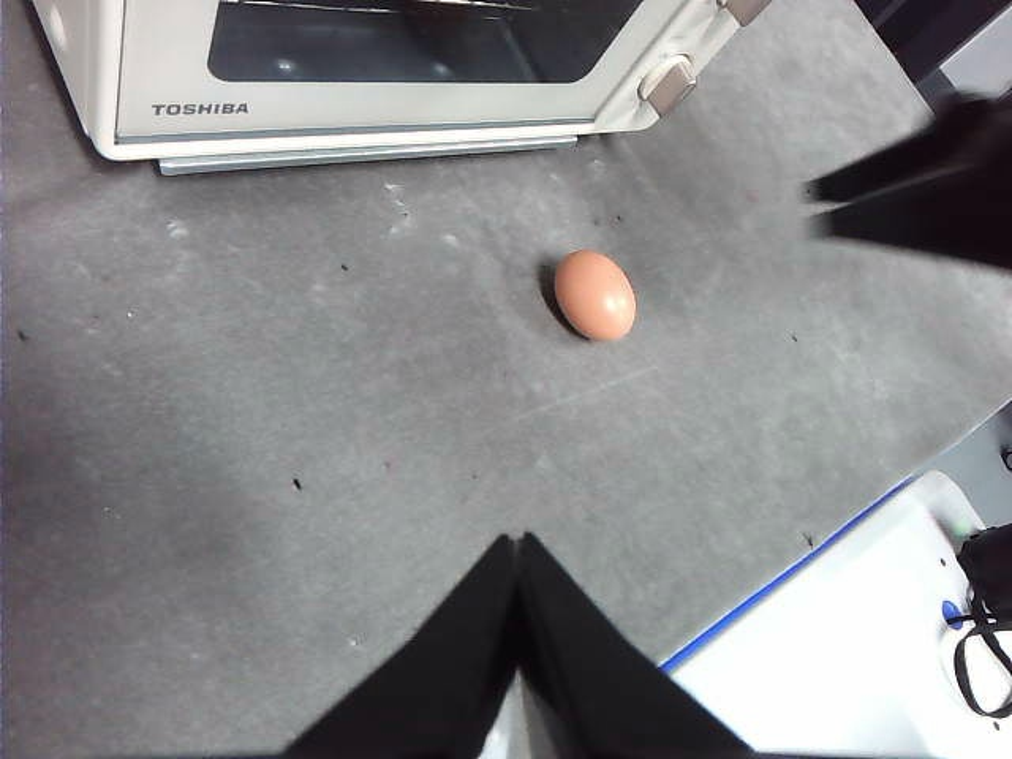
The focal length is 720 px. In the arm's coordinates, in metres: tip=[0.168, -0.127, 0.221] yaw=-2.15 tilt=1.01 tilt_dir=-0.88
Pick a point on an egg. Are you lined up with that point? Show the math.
Egg: pixel (596, 294)
Going straight down, the gripper lands at: (292, 726)
Error right in the picture ≈ 0.131 m
Error up in the picture ≈ 0.235 m
Picture right, in the arm's axes = (cos(yaw), sin(yaw)) = (cos(-2.15), sin(-2.15)) = (-0.547, -0.837)
Picture up, in the arm's axes = (-sin(yaw), cos(yaw)) = (0.837, -0.547)
Move = error right × picture right + error up × picture up = 0.131 × (-0.547, -0.837) + 0.235 × (0.837, -0.547) = (0.125, -0.238) m
Target = tip + move = (0.168, -0.127) + (0.125, -0.238) = (0.293, -0.365) m
Length of the move = √(0.125² + (-0.238)²) = 0.269 m
Lined up (within 0.02 m)? 0.269 ≥ 0.02, so no
